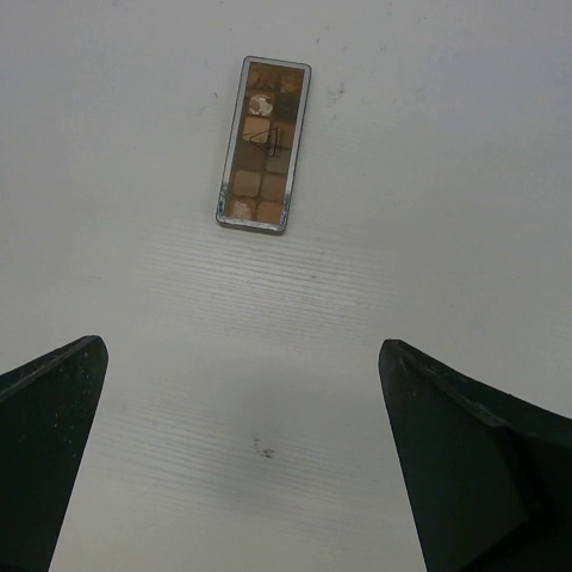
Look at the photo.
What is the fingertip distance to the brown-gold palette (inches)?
I'd put it at 8in.
